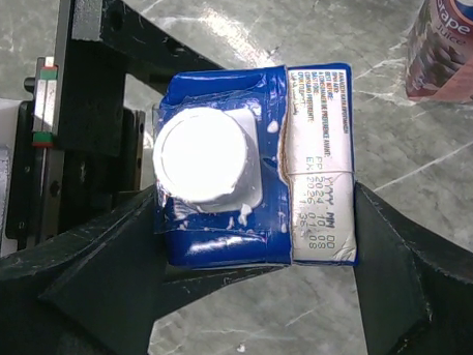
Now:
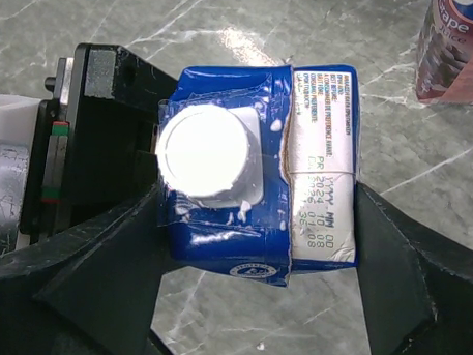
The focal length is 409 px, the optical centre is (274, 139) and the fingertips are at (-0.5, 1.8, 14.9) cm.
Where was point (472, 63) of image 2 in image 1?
[469, 65]
